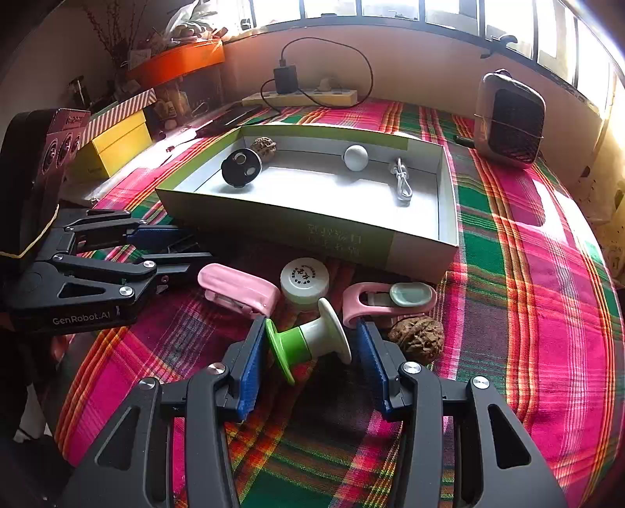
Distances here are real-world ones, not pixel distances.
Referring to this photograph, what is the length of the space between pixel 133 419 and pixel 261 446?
0.219ft

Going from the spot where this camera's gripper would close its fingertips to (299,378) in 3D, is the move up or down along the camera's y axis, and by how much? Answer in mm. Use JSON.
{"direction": "down", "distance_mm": 22}

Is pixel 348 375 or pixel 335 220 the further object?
pixel 335 220

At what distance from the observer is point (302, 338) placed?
101 mm

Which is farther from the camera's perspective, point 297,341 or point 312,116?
point 312,116

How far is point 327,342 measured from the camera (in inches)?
3.97

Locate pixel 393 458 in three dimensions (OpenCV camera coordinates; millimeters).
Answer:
(39, 93, 80)

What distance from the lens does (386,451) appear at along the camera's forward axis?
0.273ft

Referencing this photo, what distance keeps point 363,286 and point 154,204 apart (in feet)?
0.83

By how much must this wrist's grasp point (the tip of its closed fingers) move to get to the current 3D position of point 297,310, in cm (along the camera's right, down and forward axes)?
(-0.8, -1.0, 0.5)

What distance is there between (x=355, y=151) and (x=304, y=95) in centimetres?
31.4

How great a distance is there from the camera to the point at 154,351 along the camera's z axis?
124 millimetres

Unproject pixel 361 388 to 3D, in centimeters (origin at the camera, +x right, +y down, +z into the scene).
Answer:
(2.5, 6.3, 10.6)

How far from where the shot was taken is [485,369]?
100 mm

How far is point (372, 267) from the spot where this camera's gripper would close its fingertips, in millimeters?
55

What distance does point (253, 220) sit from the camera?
160mm

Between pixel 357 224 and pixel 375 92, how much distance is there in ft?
1.69

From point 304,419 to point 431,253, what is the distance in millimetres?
109

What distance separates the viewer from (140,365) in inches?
4.61

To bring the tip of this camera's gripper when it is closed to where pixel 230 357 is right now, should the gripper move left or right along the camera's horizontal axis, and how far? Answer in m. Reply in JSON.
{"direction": "left", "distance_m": 0.032}

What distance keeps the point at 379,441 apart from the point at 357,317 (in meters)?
0.07

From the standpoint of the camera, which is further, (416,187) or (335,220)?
(416,187)

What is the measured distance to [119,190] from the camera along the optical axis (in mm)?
288

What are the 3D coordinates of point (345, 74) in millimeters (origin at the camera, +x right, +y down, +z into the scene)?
(83, -447, 438)

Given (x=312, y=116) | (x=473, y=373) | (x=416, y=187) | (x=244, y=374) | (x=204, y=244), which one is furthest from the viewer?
(x=312, y=116)

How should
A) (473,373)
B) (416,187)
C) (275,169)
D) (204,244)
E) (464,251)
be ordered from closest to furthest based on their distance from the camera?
(473,373) < (464,251) < (204,244) < (416,187) < (275,169)

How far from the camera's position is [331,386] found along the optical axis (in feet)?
0.35
